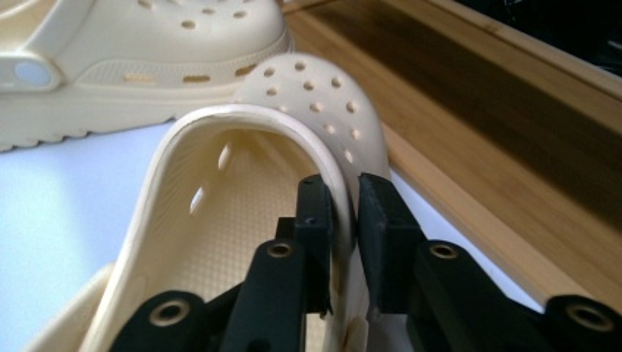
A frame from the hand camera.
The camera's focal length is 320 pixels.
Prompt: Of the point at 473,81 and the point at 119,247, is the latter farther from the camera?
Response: No.

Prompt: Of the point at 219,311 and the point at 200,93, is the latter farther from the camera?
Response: Yes.

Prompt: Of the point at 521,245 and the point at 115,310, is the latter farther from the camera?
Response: No.

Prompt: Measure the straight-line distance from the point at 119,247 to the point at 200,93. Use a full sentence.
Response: The vector from the point at 119,247 to the point at 200,93 has a length of 0.117 metres.

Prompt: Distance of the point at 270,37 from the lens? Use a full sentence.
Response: From where the picture was taken, the point at 270,37 is about 0.226 metres away.

